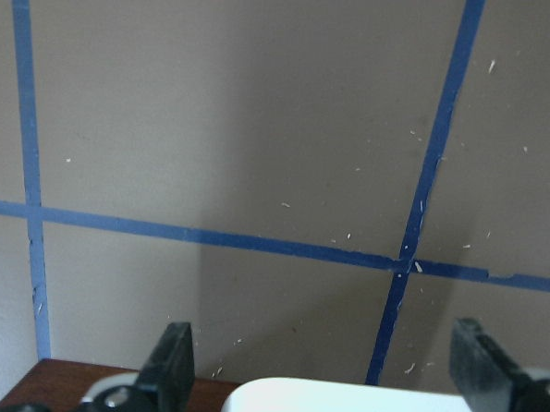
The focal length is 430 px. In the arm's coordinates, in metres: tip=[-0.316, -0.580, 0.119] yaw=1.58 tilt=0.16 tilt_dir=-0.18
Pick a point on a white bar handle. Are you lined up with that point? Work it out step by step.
White bar handle: pixel (357, 403)
Spot straight below the gripper: (318, 215)
Error right in the picture ≈ 0.013 m
Error up in the picture ≈ -0.026 m
Picture right, in the arm's axes = (cos(yaw), sin(yaw)) = (cos(1.58), sin(1.58)) = (-0.009, 1.000)
Picture up, in the arm's axes = (-sin(yaw), cos(yaw)) = (-1.000, -0.009)
Move = error right × picture right + error up × picture up = 0.013 × (-0.009, 1.000) + (-0.026) × (-1.000, -0.009) = (0.026, 0.013) m
Target = tip + move = (-0.316, -0.580) + (0.026, 0.013) = (-0.290, -0.567) m
Length of the move = √(0.026² + 0.013²) = 0.029 m
Lined up (within 0.02 m)? 0.029 ≥ 0.02, so no
